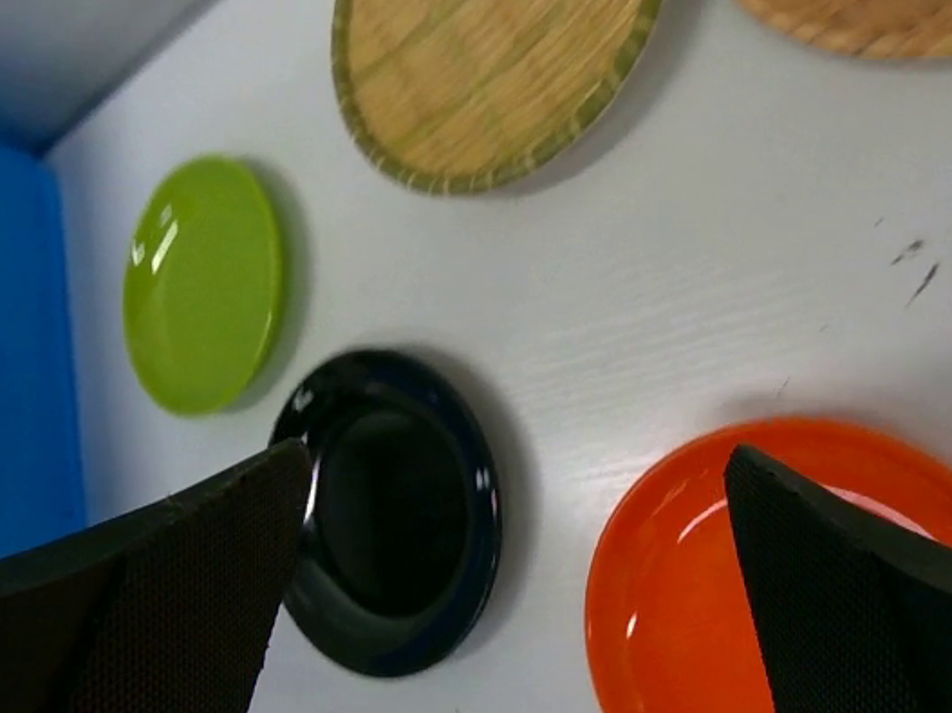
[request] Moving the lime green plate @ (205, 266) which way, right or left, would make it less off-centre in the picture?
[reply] Right
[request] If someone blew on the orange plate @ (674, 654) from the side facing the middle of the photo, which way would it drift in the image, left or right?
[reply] Right
